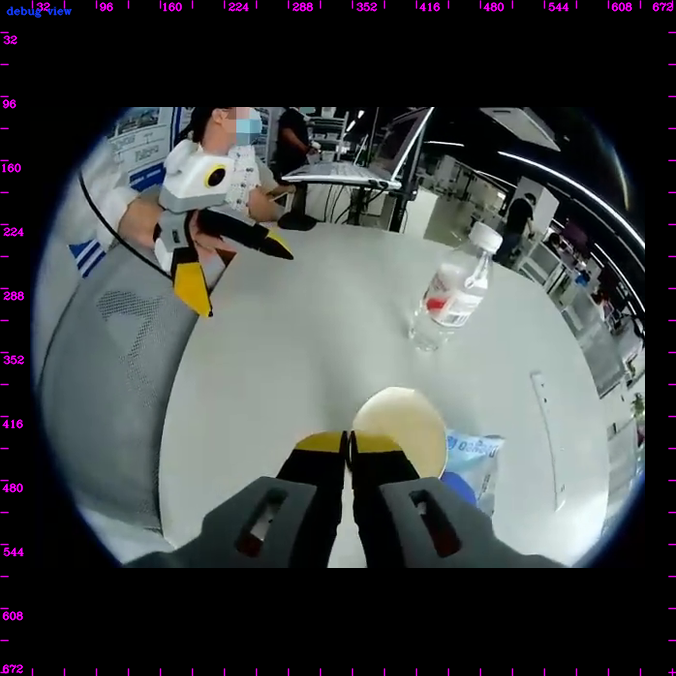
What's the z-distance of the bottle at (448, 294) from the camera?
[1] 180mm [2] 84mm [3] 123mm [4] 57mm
1
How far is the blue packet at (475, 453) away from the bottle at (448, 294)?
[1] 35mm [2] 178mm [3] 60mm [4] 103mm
2
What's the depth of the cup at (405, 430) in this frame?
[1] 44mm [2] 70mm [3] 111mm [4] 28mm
3
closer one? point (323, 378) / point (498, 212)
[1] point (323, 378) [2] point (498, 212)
1
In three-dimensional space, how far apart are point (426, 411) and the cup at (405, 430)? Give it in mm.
20mm
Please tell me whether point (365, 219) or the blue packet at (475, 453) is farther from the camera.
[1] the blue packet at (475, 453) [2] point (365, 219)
2
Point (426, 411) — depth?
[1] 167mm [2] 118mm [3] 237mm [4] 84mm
2
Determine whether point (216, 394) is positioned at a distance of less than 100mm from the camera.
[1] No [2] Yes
1
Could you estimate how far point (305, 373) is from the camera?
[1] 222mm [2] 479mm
1
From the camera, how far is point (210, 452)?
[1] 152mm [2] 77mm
1
